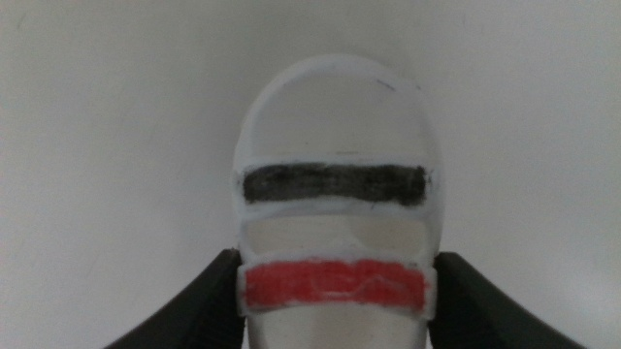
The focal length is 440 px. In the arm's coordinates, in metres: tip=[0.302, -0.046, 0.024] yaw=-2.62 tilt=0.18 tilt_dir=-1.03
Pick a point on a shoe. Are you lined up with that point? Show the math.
Shoe: at (334, 194)
Going straight down, the gripper lands at: (331, 295)
Gap right in the picture ≈ 0.000 m
Gap up in the picture ≈ 0.031 m
Picture right, in the arm's axes = (cos(yaw), sin(yaw)) = (cos(-2.62), sin(-2.62)) = (-0.867, -0.498)
Picture up, in the arm's axes = (-sin(yaw), cos(yaw)) = (0.498, -0.867)
Move = gap right × picture right + gap up × picture up = 0.000 × (-0.867, -0.498) + 0.031 × (0.498, -0.867) = (0.015, -0.027) m
Goal = tip + move = (0.302, -0.046) + (0.015, -0.027) = (0.317, -0.073) m
Length of the move = √(0.015² + (-0.027)²) = 0.031 m
Lined up (within 0.02 m)? 0.031 ≥ 0.02, so no
